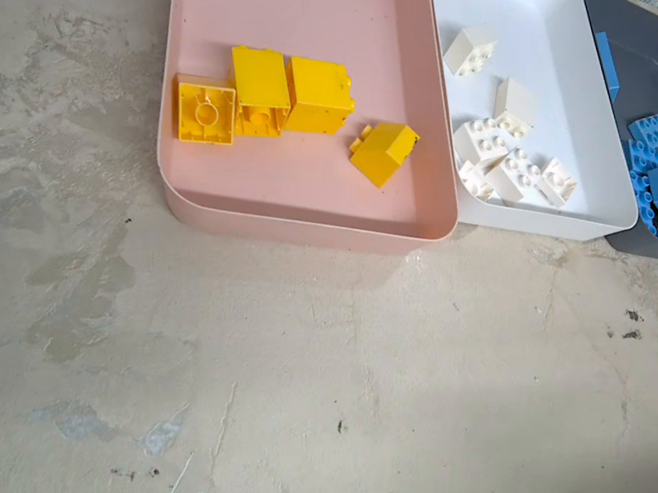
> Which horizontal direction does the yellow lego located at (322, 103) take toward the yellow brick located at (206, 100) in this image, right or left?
Left
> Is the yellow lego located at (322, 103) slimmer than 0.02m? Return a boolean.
False
